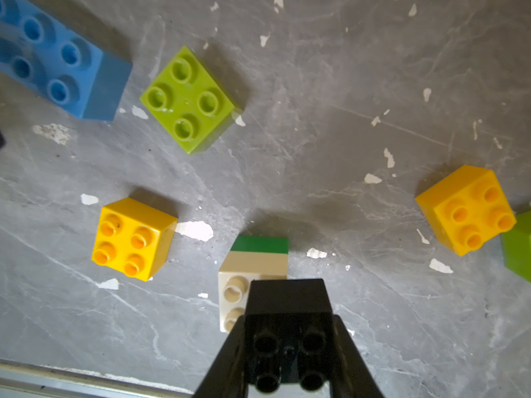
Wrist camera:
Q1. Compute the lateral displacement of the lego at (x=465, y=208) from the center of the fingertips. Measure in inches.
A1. 3.5 inches to the right

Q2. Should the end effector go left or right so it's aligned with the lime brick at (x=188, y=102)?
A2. Left

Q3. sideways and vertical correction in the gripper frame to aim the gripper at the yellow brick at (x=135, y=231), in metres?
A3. 0.080 metres to the left / 0.022 metres up

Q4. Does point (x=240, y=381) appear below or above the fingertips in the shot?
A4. Below

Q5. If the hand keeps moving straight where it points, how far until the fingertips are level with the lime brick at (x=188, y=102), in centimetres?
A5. Approx. 4.6 centimetres

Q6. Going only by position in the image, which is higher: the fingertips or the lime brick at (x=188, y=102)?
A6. The lime brick at (x=188, y=102)

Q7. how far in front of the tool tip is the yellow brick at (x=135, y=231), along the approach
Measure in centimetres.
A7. Approx. 3.4 centimetres

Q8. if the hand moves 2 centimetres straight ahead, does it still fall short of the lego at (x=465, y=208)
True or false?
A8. True

